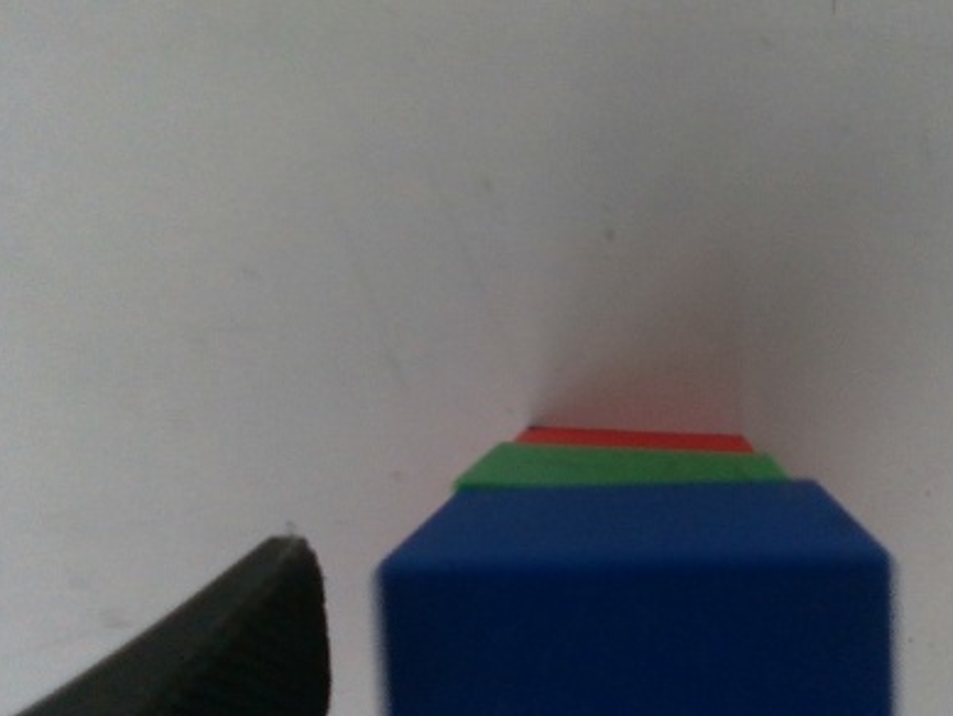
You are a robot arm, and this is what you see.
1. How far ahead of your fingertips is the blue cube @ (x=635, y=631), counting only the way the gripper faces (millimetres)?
25 millimetres.
